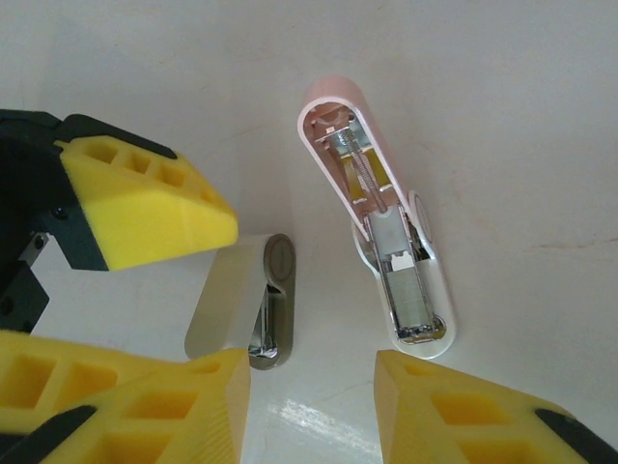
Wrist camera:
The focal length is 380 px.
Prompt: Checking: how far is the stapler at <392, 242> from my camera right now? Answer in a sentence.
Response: The range from the camera to the stapler at <392, 242> is 15.1 centimetres.

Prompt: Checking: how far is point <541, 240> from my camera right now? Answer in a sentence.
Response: The range from the camera to point <541, 240> is 14.4 centimetres.

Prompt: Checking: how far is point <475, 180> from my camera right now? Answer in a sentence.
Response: The range from the camera to point <475, 180> is 15.8 centimetres.

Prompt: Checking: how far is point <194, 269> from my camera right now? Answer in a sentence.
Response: The range from the camera to point <194, 269> is 22.3 centimetres.

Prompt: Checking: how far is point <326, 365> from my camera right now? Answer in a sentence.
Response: The range from the camera to point <326, 365> is 17.7 centimetres.

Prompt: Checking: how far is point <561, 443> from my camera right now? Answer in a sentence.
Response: The range from the camera to point <561, 443> is 5.4 centimetres.

